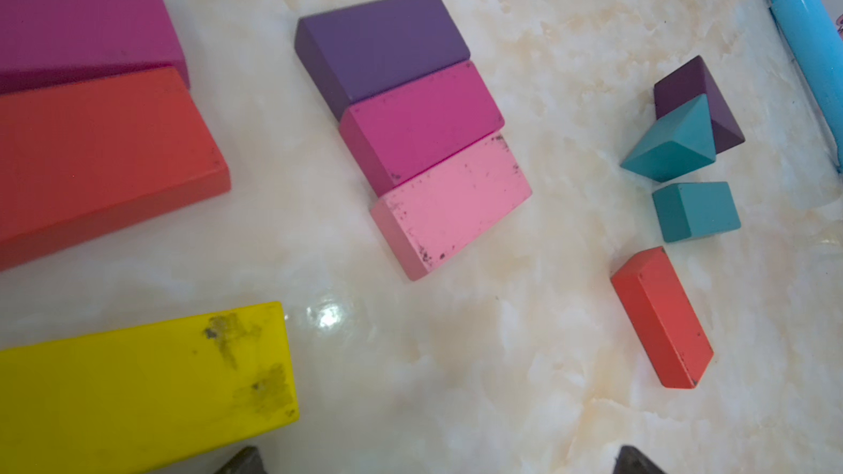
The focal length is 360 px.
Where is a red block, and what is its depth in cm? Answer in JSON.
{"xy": [646, 283], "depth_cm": 17.0}
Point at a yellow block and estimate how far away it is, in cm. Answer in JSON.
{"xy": [72, 414], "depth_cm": 7.4}
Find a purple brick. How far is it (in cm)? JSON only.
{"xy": [368, 47], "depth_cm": 12.2}
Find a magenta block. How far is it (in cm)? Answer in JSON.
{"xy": [404, 129], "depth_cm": 12.3}
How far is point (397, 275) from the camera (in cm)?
12.8
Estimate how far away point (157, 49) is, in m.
0.094
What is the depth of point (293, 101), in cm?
12.2
